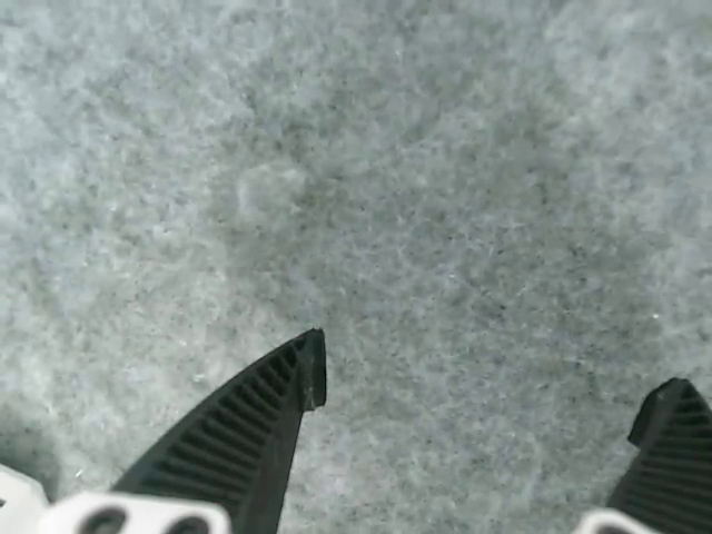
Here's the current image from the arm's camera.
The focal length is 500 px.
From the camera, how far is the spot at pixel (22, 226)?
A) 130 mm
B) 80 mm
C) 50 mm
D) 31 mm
A) 130 mm

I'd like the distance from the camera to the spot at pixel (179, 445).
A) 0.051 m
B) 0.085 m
B) 0.085 m

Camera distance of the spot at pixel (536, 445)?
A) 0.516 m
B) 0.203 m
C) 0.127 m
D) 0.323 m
C) 0.127 m

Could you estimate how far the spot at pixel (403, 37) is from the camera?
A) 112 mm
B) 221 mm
A) 112 mm

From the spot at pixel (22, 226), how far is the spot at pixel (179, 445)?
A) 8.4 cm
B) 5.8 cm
A) 8.4 cm

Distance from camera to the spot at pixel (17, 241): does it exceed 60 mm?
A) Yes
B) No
A) Yes

